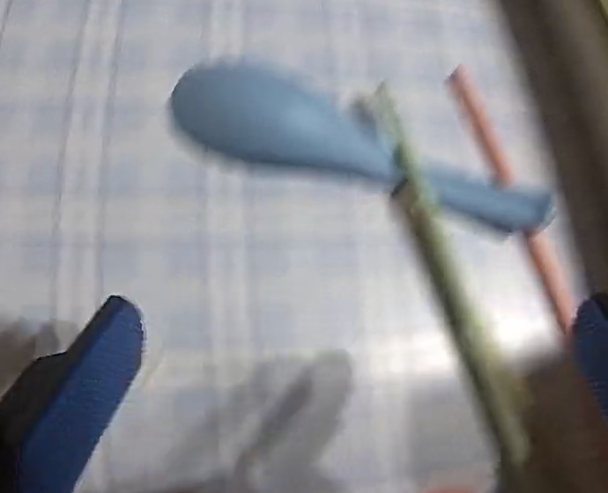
[INFO] the surface at (104,258) depth value: 6.8 inches.
[INFO] the surface at (431,53) depth: 8.7 inches.
[INFO] depth at the surface at (21,58): 7.2 inches.
[INFO] additional distance the surface at (463,166) beyond the surface at (30,161): 1.4 inches.
[INFO] depth of the surface at (363,33): 8.5 inches.
[INFO] the surface at (295,12) distance to camera: 8.3 inches.
